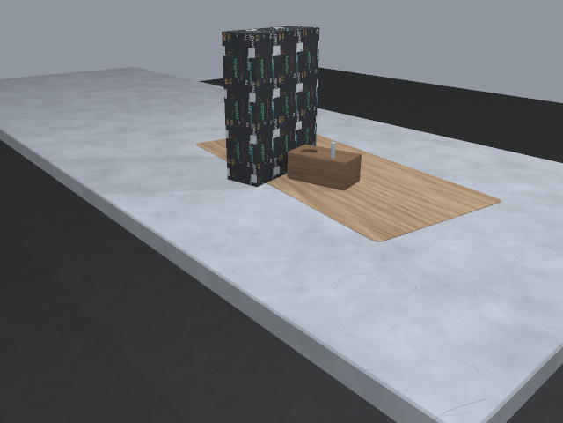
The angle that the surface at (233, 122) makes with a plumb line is 0°.
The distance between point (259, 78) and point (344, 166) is 178 mm.
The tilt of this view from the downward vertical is 67°.
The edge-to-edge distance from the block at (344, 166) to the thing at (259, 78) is 11 mm.
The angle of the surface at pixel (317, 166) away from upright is 0°.
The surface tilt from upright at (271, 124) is 0°.
